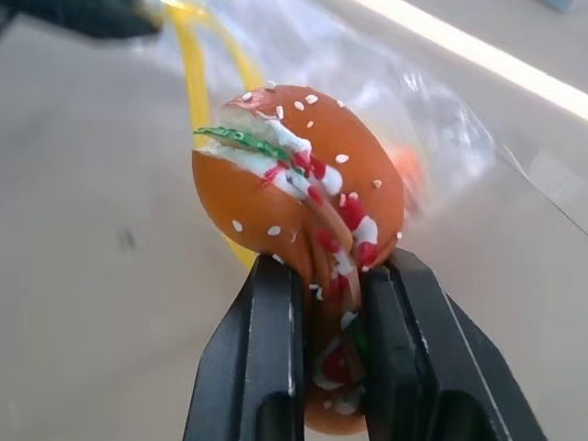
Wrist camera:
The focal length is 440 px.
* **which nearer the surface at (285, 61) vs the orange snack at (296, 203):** The orange snack at (296, 203)
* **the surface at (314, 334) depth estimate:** 7.4 centimetres
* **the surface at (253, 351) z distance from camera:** 6.2 centimetres
